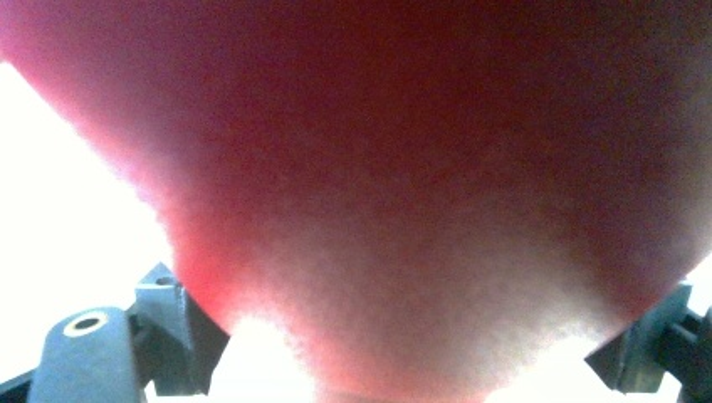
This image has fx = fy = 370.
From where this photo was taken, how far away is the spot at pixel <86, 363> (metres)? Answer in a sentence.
Its depth is about 0.058 m.
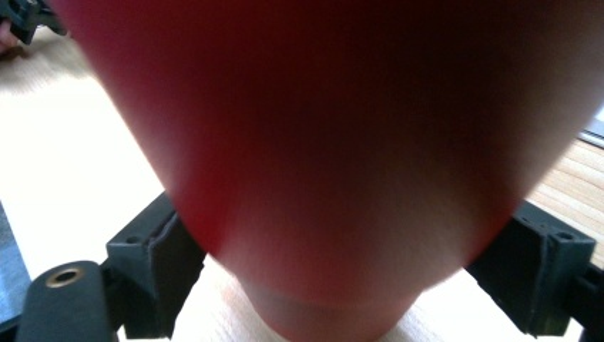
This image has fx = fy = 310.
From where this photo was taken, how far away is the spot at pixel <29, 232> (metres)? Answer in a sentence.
Its depth is about 0.157 m.
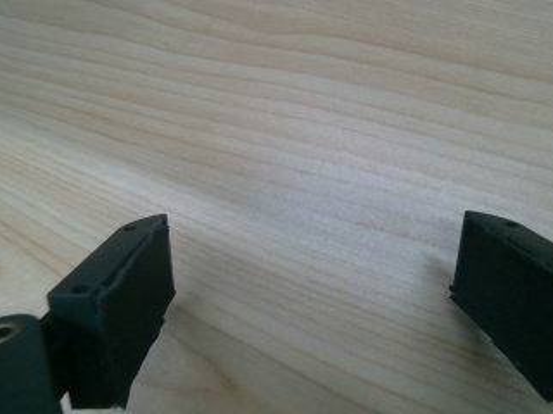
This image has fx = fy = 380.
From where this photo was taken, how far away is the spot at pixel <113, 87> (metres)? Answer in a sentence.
Its depth is about 0.147 m.
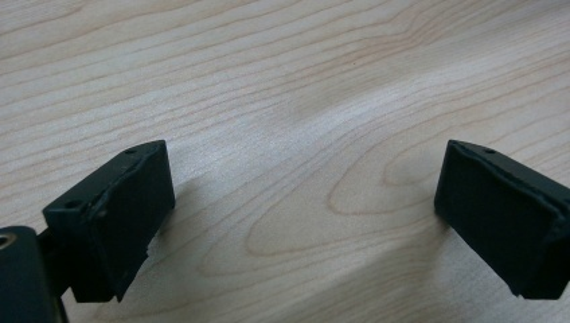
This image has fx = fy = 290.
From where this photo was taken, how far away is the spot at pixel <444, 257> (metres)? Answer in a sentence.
Its depth is about 0.104 m.
